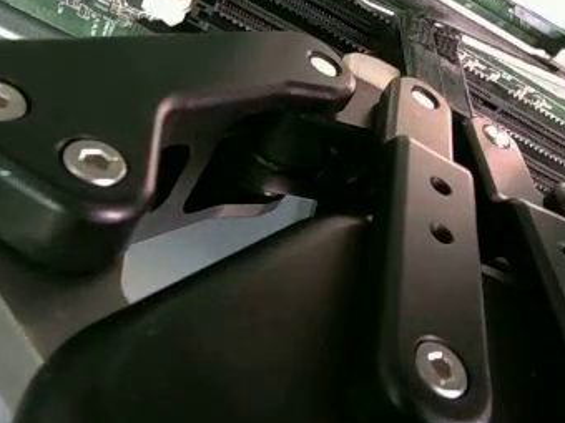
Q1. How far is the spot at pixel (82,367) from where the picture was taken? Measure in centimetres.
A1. 6.3 centimetres

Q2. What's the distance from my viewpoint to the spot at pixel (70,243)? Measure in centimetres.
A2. 7.5 centimetres

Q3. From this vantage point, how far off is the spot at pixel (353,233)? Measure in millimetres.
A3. 93 millimetres

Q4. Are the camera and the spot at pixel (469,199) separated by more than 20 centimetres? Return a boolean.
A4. false

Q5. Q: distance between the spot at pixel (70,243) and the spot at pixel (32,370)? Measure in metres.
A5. 0.014 metres

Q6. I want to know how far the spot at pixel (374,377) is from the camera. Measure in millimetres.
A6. 67 millimetres

